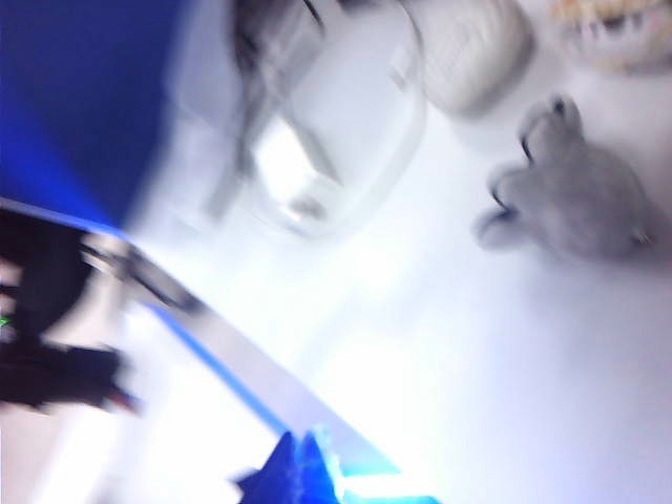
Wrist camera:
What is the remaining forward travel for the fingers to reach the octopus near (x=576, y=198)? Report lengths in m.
0.125 metres

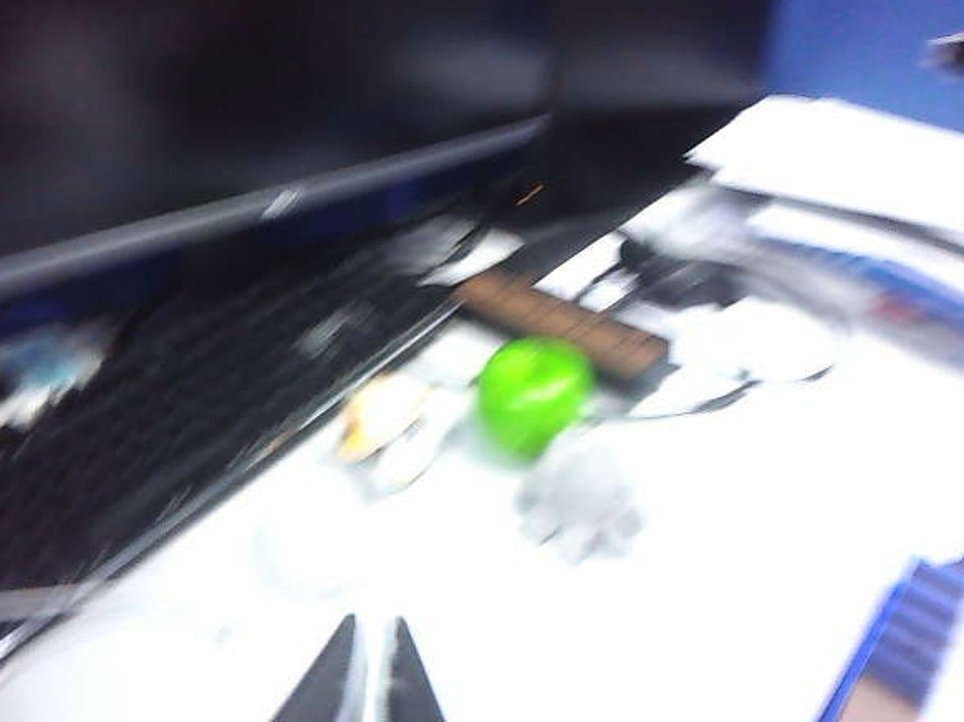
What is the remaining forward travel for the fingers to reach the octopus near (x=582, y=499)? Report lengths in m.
0.278 metres

